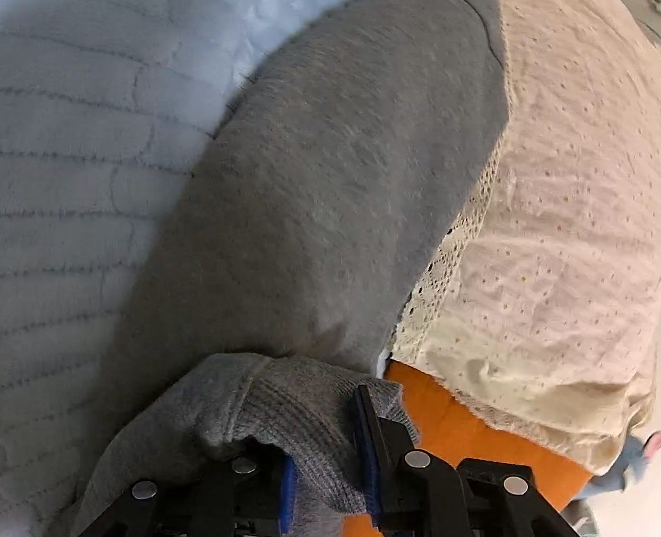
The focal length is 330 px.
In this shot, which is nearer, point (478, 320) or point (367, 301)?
point (367, 301)

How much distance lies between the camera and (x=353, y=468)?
83 mm

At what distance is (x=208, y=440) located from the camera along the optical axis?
0.249ft

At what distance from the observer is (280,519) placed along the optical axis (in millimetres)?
58

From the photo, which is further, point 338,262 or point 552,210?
point 552,210

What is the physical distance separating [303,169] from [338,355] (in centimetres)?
9.5

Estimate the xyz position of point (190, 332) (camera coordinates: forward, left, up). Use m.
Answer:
(0.099, 0.046, -0.020)

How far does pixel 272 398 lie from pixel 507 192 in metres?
0.370

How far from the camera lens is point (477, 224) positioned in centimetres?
36.4

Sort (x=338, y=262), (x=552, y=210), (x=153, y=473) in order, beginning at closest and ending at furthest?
(x=153, y=473)
(x=338, y=262)
(x=552, y=210)

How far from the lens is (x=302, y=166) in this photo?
0.107m

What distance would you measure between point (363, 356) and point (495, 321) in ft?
0.941

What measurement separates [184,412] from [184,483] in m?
0.021

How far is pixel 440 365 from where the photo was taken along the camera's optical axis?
415 mm

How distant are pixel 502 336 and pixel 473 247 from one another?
0.427 feet

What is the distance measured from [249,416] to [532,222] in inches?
15.33

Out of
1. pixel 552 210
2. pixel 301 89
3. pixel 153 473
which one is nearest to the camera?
pixel 153 473

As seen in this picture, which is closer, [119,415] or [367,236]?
[119,415]

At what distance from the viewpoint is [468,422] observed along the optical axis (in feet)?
1.375

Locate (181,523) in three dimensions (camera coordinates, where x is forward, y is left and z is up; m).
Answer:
(0.054, 0.036, -0.060)

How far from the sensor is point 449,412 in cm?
43.2

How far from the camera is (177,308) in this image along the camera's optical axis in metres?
0.095

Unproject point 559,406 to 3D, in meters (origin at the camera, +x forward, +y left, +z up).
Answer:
(0.372, -0.351, -0.193)
